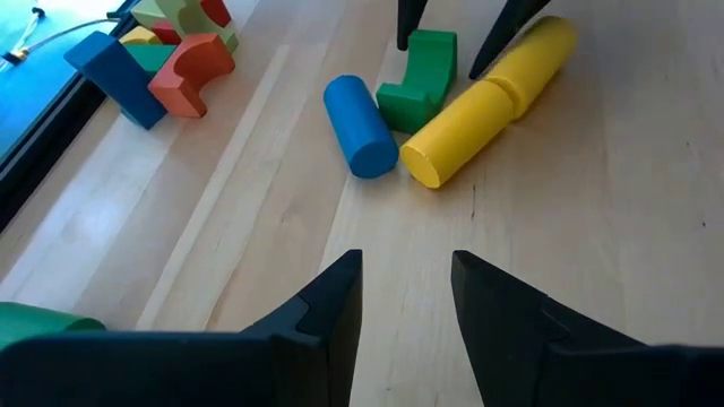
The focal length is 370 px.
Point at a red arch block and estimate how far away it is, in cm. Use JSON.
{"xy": [199, 61], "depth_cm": 28.2}
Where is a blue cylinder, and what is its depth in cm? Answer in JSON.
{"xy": [365, 139], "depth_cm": 19.4}
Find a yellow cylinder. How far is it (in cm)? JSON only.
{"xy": [524, 71], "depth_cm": 20.0}
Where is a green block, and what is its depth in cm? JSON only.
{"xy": [411, 101], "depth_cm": 20.8}
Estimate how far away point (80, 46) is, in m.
0.244
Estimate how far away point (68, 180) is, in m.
0.268
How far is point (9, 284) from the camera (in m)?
0.228
